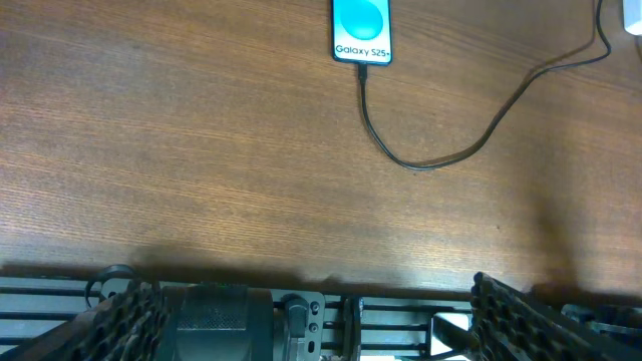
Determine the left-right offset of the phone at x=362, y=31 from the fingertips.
Close to 5.0 cm right.

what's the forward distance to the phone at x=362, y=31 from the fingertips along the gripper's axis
About 36.4 cm.

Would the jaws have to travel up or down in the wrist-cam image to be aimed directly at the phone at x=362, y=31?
Camera frame says up.

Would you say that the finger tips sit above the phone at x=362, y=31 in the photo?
No.

